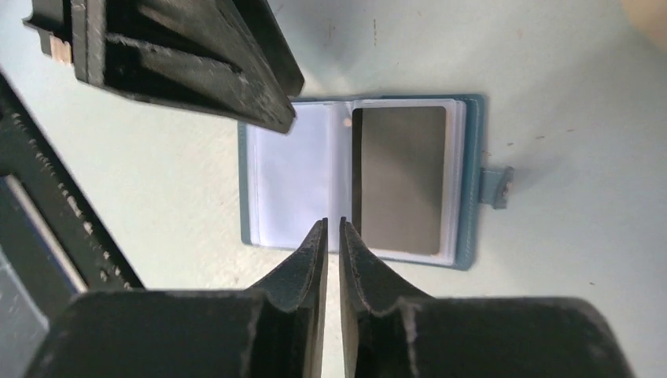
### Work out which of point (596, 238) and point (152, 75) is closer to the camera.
point (152, 75)

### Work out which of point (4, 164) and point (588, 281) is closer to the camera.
point (588, 281)

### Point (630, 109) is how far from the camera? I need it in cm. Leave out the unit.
16.9

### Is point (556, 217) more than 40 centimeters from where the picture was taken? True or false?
False.

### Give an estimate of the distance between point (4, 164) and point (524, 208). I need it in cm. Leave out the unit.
44.7

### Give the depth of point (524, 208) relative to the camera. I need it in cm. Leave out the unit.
19.1

